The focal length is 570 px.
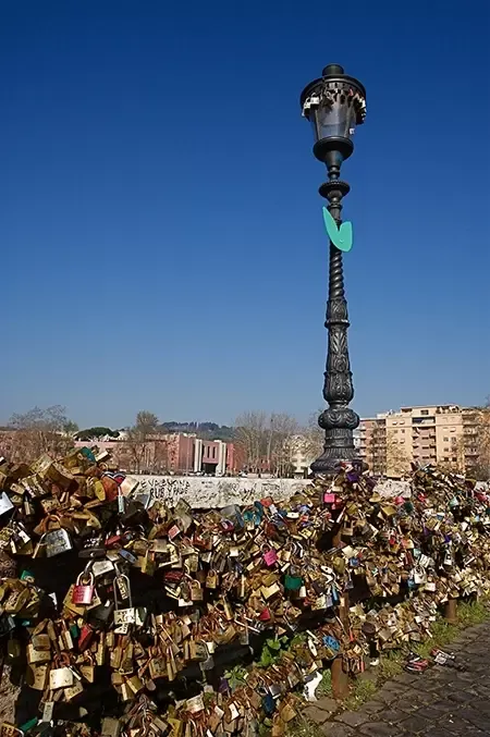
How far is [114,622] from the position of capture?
2662 millimetres

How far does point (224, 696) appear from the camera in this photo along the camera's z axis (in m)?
3.40

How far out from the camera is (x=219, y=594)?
3342 millimetres

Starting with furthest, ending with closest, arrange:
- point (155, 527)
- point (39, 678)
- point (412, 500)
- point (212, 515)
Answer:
1. point (412, 500)
2. point (212, 515)
3. point (155, 527)
4. point (39, 678)

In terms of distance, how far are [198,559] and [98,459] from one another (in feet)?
2.74

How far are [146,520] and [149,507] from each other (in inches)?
3.3

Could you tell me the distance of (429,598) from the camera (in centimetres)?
588

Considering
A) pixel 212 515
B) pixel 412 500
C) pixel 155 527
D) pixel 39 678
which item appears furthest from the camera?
pixel 412 500

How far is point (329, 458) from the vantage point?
6.02 meters

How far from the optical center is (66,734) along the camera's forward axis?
2621 millimetres

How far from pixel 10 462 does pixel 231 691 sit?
80.3 inches

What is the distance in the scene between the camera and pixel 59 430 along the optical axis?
5325 cm

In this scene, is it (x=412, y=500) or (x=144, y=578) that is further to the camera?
(x=412, y=500)

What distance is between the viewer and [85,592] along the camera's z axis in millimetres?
2525

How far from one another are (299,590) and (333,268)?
4.17 metres

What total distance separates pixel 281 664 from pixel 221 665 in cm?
58

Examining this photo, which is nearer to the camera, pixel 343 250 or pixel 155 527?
pixel 155 527

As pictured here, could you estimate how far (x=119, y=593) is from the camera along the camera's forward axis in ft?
8.76

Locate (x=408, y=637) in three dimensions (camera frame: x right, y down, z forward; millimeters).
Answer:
(1487, 2441, 5184)

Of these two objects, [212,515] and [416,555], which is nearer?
[212,515]

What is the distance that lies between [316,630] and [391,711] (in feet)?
2.35

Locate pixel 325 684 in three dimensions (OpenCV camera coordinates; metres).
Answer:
(0.59, 2.34, 4.23)

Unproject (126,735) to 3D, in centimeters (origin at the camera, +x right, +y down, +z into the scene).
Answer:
(-58, 181, 282)
